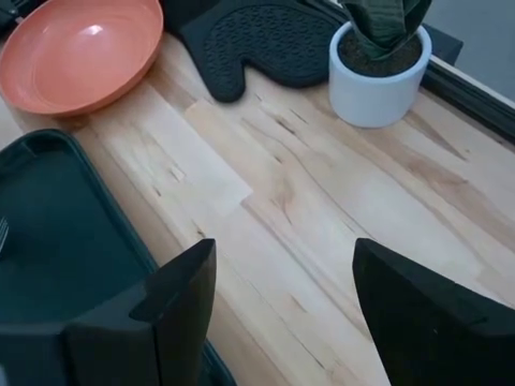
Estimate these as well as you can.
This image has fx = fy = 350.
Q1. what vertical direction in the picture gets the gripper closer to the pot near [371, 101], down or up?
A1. up

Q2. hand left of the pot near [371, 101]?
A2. yes

